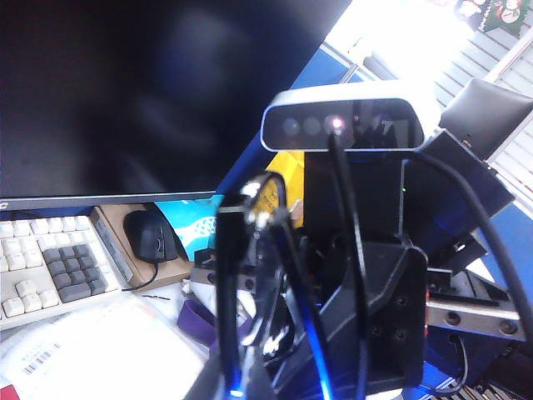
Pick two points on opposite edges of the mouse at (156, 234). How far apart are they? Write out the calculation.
Physical size ≈ 7.2 cm
Endpoints: (130, 243), (172, 229)
Size in the image = sqrt((172 - 130)^2 + (243 - 229)^2) = 44 px
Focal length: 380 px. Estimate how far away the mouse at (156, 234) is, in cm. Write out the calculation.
Depth = focal length * physical size / size in the image = 380 * 7.2 / 44 = 62.2 cm
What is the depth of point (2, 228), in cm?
47.4
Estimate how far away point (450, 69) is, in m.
2.433
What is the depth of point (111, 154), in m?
0.392
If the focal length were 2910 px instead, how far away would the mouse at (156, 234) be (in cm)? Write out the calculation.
Depth = focal length * physical size / size in the image = 2910 * 7.2 / 44 = 476.2 cm
